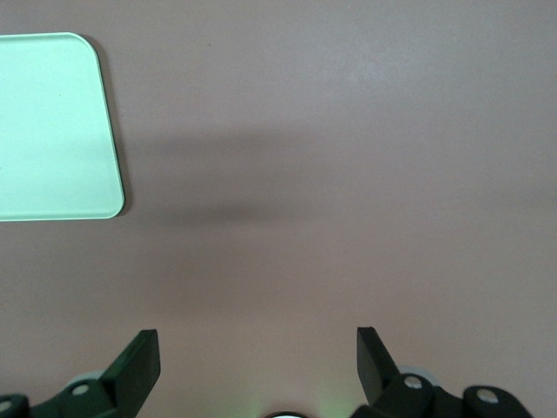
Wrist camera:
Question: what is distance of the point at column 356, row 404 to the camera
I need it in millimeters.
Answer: Estimated at 644 millimeters.

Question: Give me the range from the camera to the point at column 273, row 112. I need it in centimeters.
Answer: Its depth is about 47.9 centimeters.

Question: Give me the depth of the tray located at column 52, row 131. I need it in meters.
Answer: Looks like 0.497 meters.

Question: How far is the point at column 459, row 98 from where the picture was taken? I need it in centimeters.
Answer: The point at column 459, row 98 sits about 46.1 centimeters away.

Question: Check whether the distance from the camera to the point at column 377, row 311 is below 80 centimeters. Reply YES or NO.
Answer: YES

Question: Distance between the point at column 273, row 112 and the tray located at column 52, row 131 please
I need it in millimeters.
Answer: About 331 millimeters.

